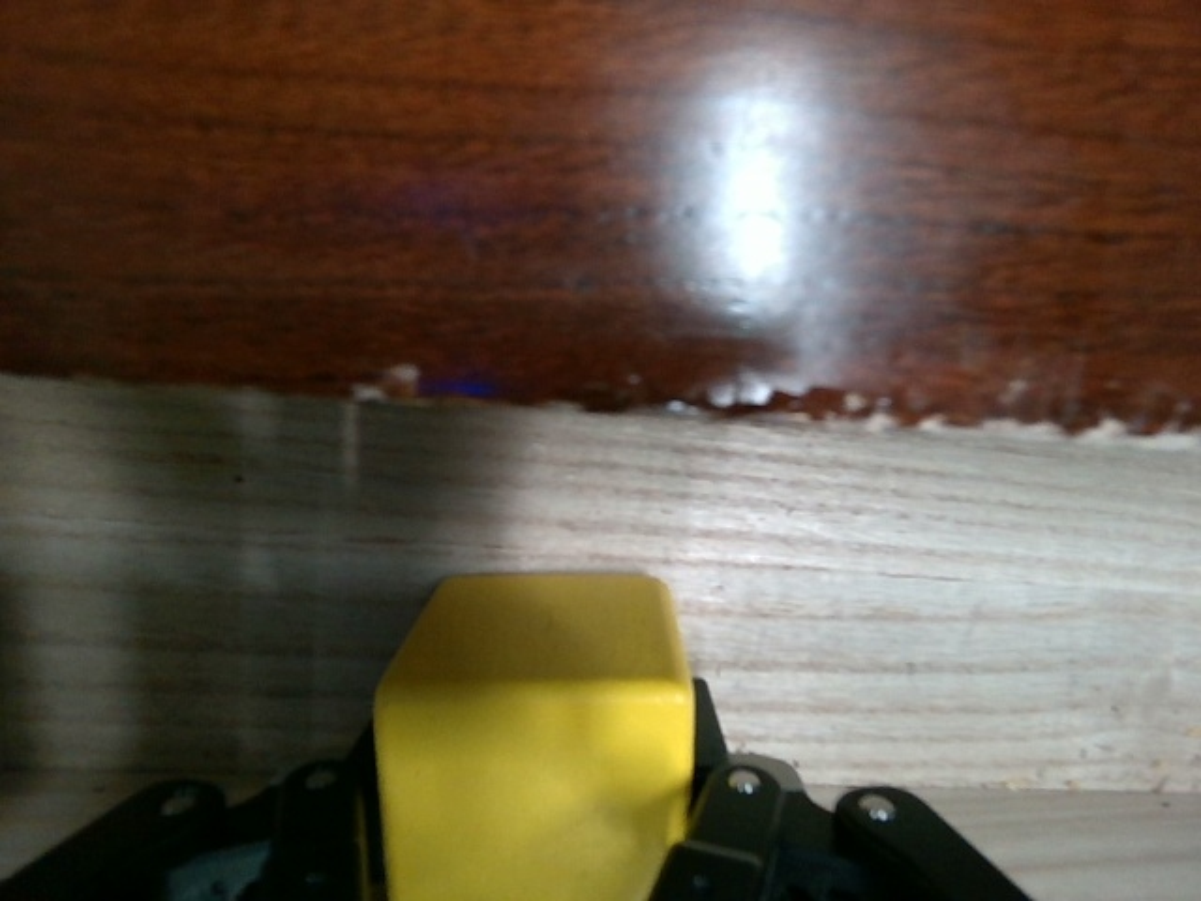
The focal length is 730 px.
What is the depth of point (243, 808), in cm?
11.1
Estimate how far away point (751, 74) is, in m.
0.076
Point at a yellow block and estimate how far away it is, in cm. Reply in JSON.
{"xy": [535, 727], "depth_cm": 11.3}
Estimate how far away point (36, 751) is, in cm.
16.3
